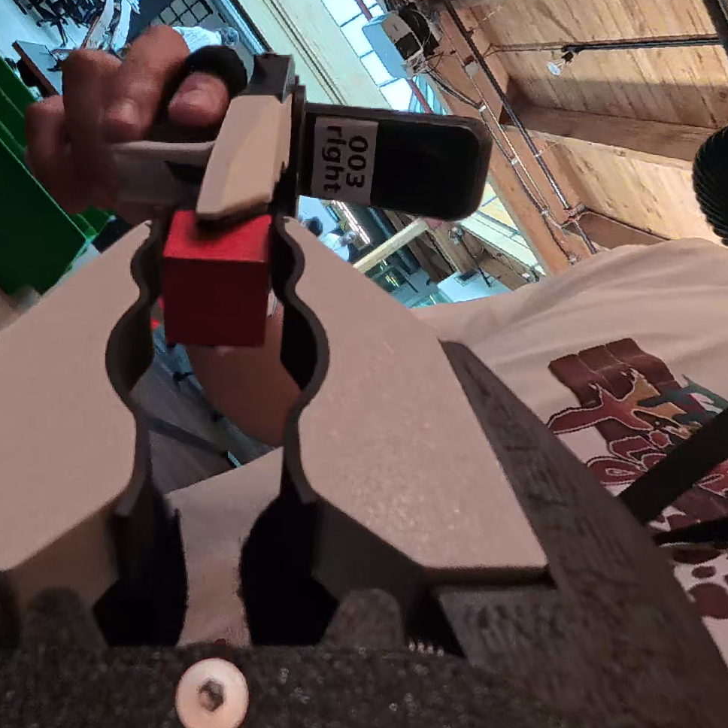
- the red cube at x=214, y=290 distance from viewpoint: 0.13 m.
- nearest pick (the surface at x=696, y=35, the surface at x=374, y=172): The surface at x=374, y=172.
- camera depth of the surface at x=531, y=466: 0.08 m.
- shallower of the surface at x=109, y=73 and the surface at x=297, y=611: The surface at x=109, y=73.
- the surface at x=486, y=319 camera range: 0.45 m.
